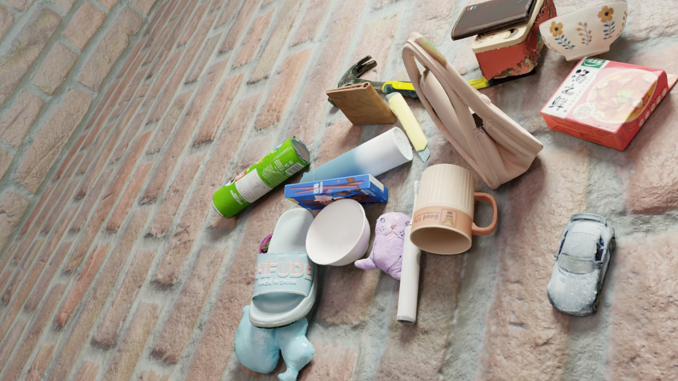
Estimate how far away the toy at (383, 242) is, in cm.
74.4
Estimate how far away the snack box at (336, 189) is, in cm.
82.6
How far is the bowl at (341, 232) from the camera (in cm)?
79.5
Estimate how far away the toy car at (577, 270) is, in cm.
56.1
